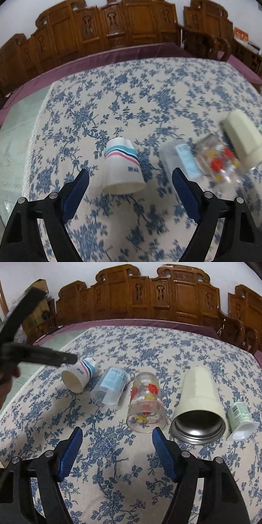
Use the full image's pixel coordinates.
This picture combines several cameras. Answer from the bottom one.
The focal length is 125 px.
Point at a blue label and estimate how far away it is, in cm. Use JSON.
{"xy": [114, 378], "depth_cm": 24.7}
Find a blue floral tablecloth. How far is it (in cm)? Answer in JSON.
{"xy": [110, 453], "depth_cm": 20.0}
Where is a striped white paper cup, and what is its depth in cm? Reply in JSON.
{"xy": [79, 378], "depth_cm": 27.5}
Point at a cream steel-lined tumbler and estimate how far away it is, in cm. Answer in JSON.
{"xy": [198, 405], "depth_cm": 13.4}
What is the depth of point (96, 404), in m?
0.278
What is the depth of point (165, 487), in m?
0.145
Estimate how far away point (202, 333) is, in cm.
70.8
